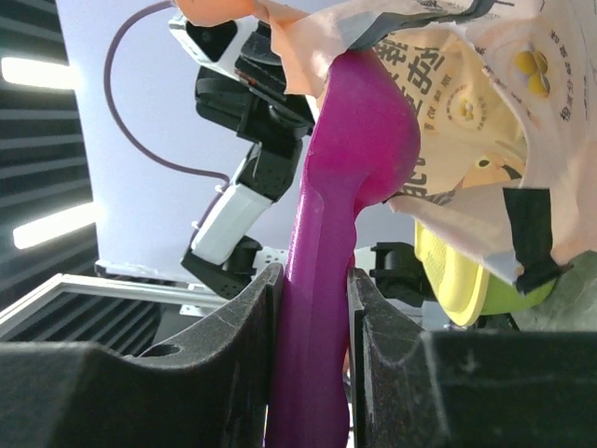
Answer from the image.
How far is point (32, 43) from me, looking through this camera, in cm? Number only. 289.5
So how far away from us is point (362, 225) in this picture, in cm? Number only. 93.1
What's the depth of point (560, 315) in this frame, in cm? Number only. 34.6
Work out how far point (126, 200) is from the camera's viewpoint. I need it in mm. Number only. 1046
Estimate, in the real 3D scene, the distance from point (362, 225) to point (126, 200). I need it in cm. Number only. 59.0
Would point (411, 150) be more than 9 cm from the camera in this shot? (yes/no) yes
